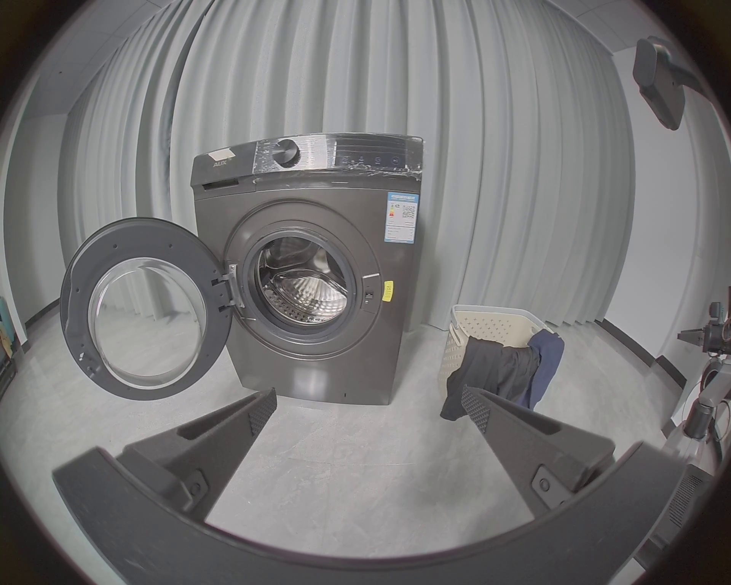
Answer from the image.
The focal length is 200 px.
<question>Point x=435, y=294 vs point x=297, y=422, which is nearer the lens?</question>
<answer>point x=297, y=422</answer>
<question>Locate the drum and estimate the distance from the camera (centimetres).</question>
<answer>x=301, y=277, 81.1 cm</answer>
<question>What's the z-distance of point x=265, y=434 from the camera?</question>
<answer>53.6 cm</answer>
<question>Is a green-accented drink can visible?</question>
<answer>no</answer>
